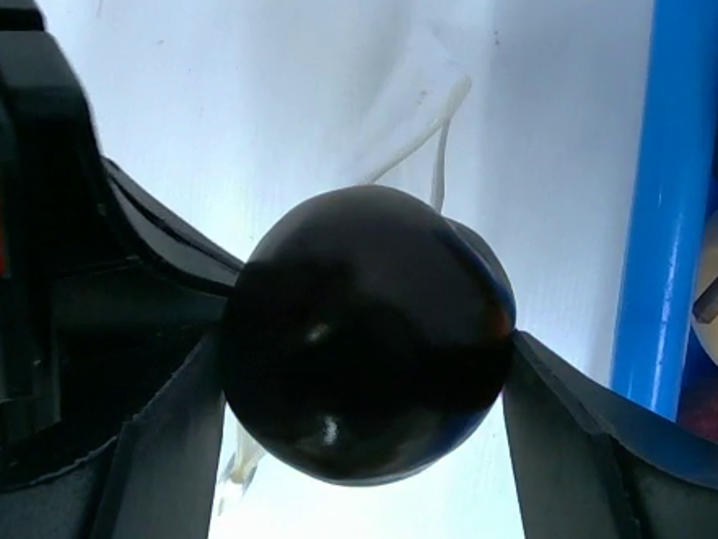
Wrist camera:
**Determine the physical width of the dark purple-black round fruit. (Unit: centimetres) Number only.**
5.8

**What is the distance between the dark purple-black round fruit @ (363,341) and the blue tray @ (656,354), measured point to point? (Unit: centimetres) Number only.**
9.5

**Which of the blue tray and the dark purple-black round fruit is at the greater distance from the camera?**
blue tray

